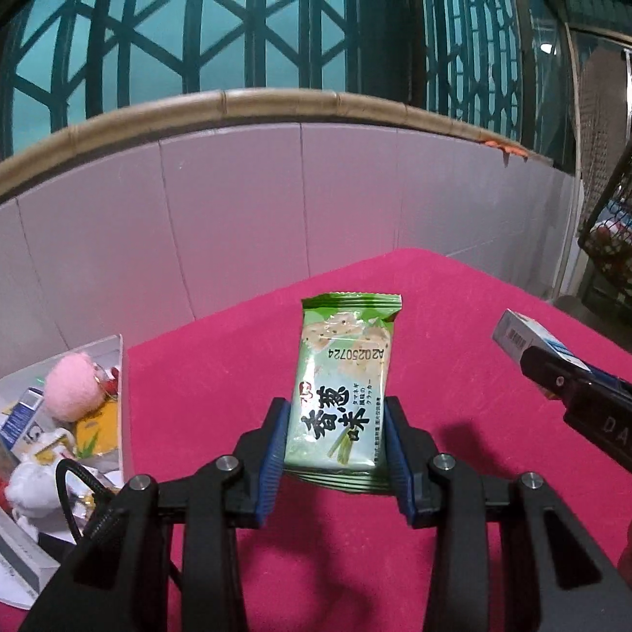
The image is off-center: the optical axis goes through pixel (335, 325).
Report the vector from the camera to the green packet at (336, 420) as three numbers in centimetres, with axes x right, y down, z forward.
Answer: [0.0, 3.6, 11.3]
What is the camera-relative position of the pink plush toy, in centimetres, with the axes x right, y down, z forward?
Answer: [-22.9, 6.5, 19.7]
